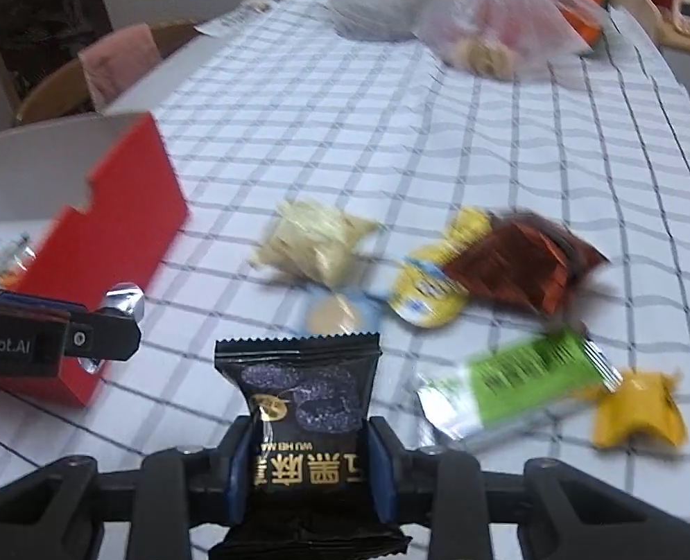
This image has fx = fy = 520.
Is the black sesame pack at x=299, y=397 at less than 170 mm from the camera? (Y/N)
Y
Is pixel x=496, y=254 at less than 200 mm from the camera? (Y/N)
N
Is pixel x=277, y=533 at less than 45 mm from the camera? (Y/N)
N
Is pixel x=377, y=55 at less than 1400 mm from the camera? (Y/N)
Y
Is pixel x=652, y=400 at less than 100 mm from the camera? (Y/N)
N
